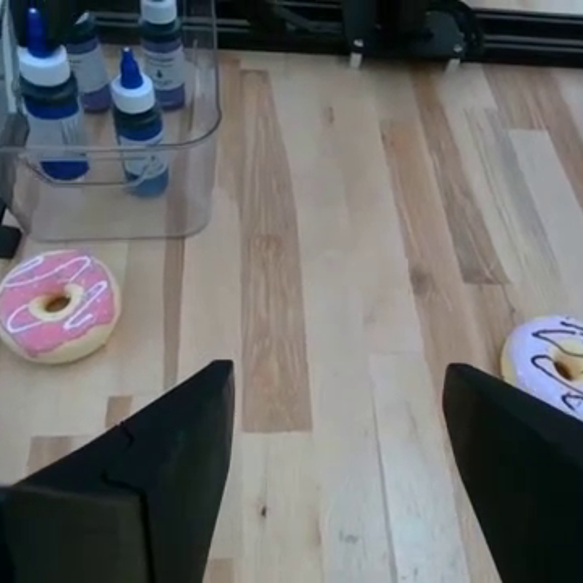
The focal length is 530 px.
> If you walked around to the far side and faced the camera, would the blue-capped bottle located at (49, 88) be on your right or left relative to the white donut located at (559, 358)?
Right.
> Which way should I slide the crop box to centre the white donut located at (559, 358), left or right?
Right.
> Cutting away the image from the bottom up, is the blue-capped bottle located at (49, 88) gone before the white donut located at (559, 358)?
No.
